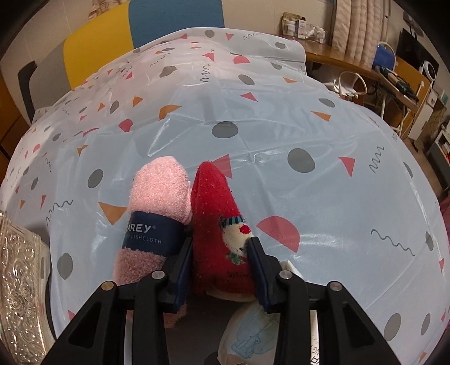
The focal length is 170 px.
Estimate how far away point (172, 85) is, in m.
0.208
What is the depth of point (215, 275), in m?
0.088
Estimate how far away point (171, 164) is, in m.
0.131
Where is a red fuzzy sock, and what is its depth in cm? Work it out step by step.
Location: (222, 233)
Edge pixels: (193, 231), (250, 230)
Size in pixels = √((250 − 193)² + (231 − 230)²) = 57 px
Real size ≈ 3.6 cm
Distance = focal length × real size / size in pixels = 170 × 3.6 / 57 = 10.7 cm
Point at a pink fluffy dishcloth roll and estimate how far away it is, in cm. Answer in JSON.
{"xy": [161, 185], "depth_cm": 12.0}
